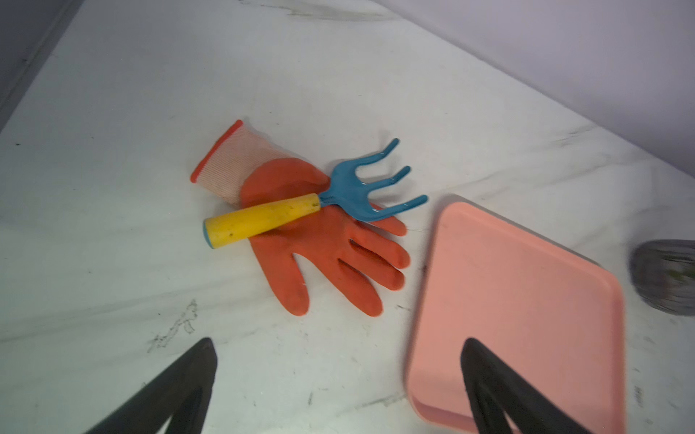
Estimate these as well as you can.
1. Wedging a spacer between the orange glove and the yellow handle, should it be placed just right or left of the orange glove in the image?
Left.
2. When the wrist drifts right in the image from above the yellow handle, is it going away from or toward the orange glove?
Toward.
